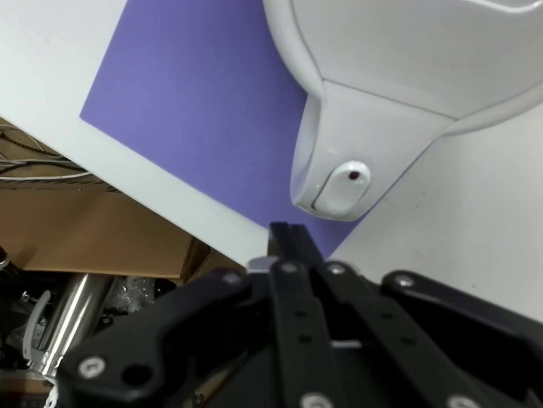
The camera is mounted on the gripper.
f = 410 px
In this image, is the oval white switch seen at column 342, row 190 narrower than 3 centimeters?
yes
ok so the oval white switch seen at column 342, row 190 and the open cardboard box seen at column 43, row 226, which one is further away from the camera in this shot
the open cardboard box
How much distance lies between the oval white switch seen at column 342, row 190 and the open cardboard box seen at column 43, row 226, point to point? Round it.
0.81 meters
